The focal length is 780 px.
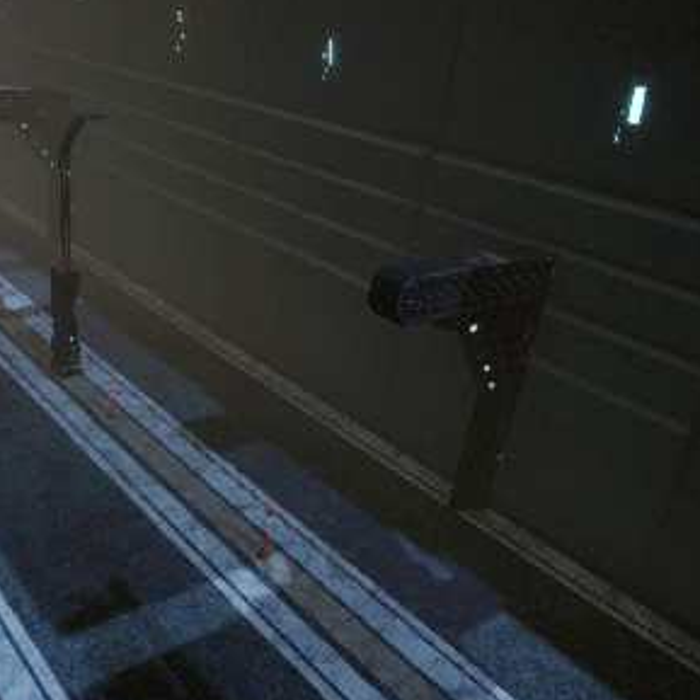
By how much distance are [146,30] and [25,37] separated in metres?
8.40

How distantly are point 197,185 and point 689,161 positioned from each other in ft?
40.3

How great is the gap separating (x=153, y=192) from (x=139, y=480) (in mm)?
10678

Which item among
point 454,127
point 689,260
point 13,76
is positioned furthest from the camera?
point 13,76

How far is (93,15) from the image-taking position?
75.8ft

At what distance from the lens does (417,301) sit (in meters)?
11.1

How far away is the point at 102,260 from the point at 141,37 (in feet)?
23.3

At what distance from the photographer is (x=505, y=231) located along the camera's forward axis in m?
13.9

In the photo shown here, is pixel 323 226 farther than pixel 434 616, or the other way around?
pixel 323 226

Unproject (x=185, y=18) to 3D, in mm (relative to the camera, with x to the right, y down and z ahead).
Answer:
(-4183, -8194, 19668)

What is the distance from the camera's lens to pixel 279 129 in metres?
17.5

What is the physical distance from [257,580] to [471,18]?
9.99 meters

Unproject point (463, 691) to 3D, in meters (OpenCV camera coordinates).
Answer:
(1.53, 4.69, 10.50)

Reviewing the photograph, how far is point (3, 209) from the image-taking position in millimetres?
29000

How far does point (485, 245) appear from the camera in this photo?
14058 mm

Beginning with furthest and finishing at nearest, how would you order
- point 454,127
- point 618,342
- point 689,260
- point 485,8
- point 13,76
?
point 13,76, point 454,127, point 485,8, point 618,342, point 689,260

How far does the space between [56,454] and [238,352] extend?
21.6 ft

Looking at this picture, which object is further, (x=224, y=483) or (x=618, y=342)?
(x=224, y=483)

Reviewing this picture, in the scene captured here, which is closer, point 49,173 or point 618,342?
point 618,342

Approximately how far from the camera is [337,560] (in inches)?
498

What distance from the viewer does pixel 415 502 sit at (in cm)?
1468

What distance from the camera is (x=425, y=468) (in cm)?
1592

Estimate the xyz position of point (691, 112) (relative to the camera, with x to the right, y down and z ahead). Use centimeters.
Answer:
(462, -321, 1157)
